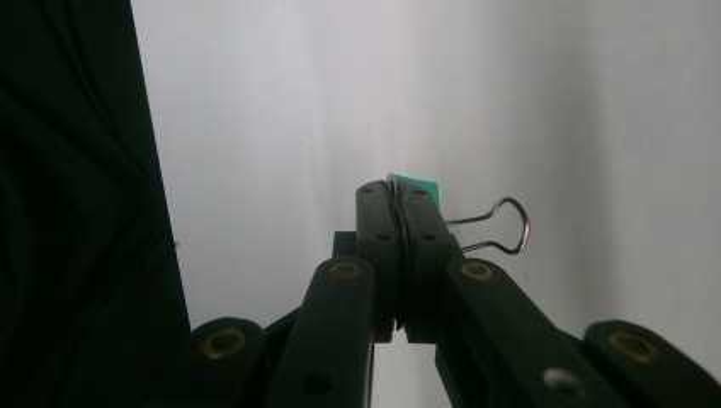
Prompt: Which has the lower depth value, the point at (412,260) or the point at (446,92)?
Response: The point at (412,260).

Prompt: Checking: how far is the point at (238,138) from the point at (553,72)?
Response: 15.1 cm.

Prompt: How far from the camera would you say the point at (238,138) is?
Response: 17.9 cm.

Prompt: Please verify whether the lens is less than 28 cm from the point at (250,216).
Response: Yes.

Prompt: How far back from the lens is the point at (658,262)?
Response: 17.1 cm.

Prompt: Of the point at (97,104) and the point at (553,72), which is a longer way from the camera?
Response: The point at (97,104).

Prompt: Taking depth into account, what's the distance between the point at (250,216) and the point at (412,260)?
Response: 11.6 cm.

